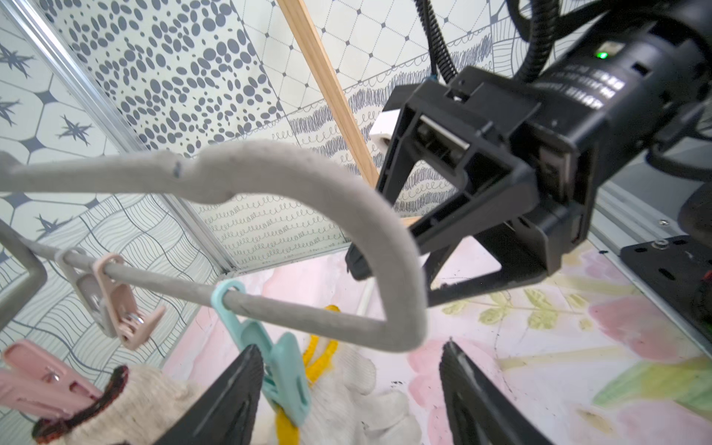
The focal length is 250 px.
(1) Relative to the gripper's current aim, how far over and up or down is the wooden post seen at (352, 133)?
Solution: Right 0.2 centimetres / up 1.8 centimetres.
